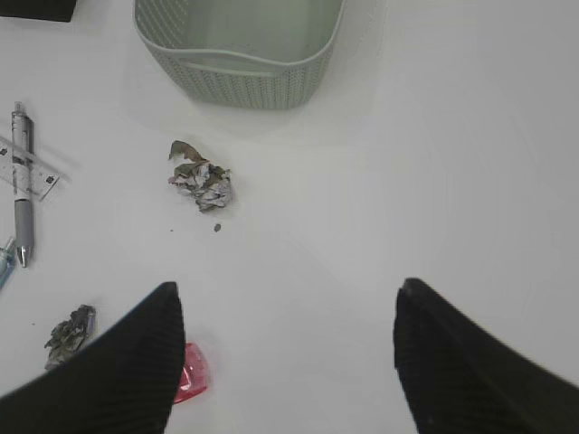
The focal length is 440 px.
<question>State whether the fingertips appear to the right or left of the basket located at (240, 76) in the image.
(A) left
(B) right</question>
<answer>(B) right</answer>
<question>Gripper should back off from the basket located at (240, 76). Down or up in the image?
(A) up
(B) down</question>
<answer>(B) down</answer>
<question>For the paper scrap located at (201, 181) to reach the location of the basket located at (240, 76), what distances along the camera's left/right, up/down and forward/back are needed?
(A) 4 cm to the right, 8 cm up, 4 cm back
(B) 4 cm to the left, 8 cm down, 4 cm back
(C) 4 cm to the right, 8 cm down, 4 cm back
(D) 4 cm to the left, 8 cm up, 4 cm back</question>
<answer>(A) 4 cm to the right, 8 cm up, 4 cm back</answer>
